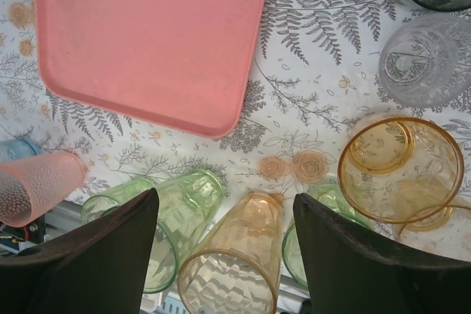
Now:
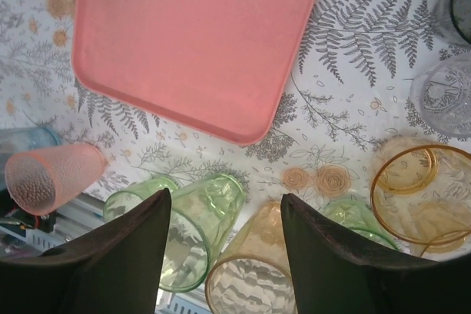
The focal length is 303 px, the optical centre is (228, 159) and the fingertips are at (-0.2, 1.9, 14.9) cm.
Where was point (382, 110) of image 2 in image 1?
[351, 88]
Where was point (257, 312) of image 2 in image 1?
[239, 305]
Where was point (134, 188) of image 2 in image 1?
[110, 191]
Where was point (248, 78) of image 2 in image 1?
[213, 69]
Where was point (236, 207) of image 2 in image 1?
[211, 202]
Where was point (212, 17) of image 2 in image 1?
[170, 10]
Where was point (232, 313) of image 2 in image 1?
[212, 308]
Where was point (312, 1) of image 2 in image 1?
out of view
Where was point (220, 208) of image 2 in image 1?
[198, 203]
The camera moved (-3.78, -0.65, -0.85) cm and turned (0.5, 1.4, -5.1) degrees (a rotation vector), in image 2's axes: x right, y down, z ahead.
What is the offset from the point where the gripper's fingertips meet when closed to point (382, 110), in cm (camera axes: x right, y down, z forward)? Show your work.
In image 1: (351, 88)
Lens distortion: small
Corrected for the turn = (351, 88) rotated by (-0.5, -1.4, 5.1) degrees = (348, 102)
Disparity in x = 348 - 382 = -34 px
Pixels from centre = 348 - 228 = 120 px
Depth = (focal length · move right - pixels from centre · move ahead) / disparity = (303 · (-3.78) - 120 · (-0.85)) / (-34) = (-1145.34 - (-102)) / (-34) = -1043.34 / (-34) = 30.7 cm
Right of the camera = (x - centre x) · depth / focal length = (382 - 228) · 30.7 / 303 = 15.6 cm
Down from the camera = (y - centre y) · depth / focal length = (110 - 159) · 30.7 / 303 = -5.0 cm
From the fingertips = (right, down, depth) - fingertips = (15.6, -5.0, 30.7) - (-0.2, 1.9, 14.9) = (15.8, -6.9, 15.8) cm
Between the fingers? no
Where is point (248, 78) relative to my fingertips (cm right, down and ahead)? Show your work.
In image 1: (213, 69)
Lens distortion: small
Corrected for the turn = (213, 69) rotated by (-0.5, -1.4, 5.1) degrees = (214, 70)
Disparity in x = 214 - 248 = -34 px
Pixels from centre = 214 - 228 = -14 px
Depth = (focal length · move right - pixels from centre · move ahead) / disparity = (303 · (-3.78) - (-14) · (-0.85)) / (-34) = (-1145.34 - 11.9) / (-34) = -1157.24 / (-34) = 34.0 cm
Right of the camera = (x - centre x) · depth / focal length = (248 - 228) · 34.0 / 303 = 2.2 cm
Down from the camera = (y - centre y) · depth / focal length = (78 - 159) · 34.0 / 303 = -9.1 cm
From the fingertips = (right, down, depth) - fingertips = (2.2, -9.1, 34.0) - (-0.2, 1.9, 14.9) = (2.4, -11.0, 19.1) cm
Between the fingers? no
